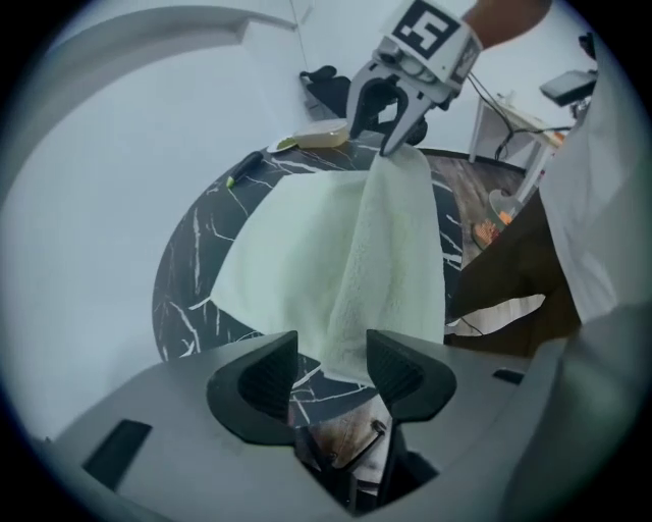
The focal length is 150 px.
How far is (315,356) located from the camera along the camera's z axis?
142 millimetres

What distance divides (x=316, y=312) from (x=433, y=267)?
0.421 feet

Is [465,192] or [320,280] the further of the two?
[465,192]

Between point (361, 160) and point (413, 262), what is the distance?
27.3 cm

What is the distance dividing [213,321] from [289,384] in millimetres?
192

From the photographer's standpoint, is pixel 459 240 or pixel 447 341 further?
pixel 447 341

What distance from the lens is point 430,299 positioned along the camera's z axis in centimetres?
11.7

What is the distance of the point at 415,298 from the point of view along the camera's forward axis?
4.60 inches

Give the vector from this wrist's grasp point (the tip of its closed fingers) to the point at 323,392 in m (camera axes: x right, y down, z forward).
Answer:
(-0.013, 0.080, 0.017)

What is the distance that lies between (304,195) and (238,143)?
0.709 m

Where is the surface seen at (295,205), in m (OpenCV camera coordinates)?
(-0.058, -0.097, 0.260)

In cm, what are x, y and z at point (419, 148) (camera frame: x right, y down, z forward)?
(98.3, -121.7, 131.2)

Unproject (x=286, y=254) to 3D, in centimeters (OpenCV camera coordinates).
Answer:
(-6.0, -0.8, 21.4)

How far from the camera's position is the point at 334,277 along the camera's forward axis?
0.585 feet

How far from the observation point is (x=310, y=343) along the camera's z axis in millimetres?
149

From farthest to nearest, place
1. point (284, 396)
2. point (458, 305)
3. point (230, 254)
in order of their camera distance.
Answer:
point (458, 305), point (230, 254), point (284, 396)

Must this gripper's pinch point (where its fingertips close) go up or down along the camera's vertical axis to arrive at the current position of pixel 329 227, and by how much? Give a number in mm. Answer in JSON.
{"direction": "up", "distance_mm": 99}

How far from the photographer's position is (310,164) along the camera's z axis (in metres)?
0.333

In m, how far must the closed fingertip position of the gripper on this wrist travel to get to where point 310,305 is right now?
0.066

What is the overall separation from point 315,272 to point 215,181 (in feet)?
2.051

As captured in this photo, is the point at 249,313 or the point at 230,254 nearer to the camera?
the point at 249,313

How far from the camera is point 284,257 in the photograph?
212mm

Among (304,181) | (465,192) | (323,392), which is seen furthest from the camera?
(465,192)

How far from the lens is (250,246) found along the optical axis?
0.804 ft

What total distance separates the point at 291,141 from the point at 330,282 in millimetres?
517

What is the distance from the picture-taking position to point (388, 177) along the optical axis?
0.578ft

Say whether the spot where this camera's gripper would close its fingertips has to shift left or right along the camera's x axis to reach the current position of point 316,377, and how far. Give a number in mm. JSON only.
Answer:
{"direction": "left", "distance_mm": 21}
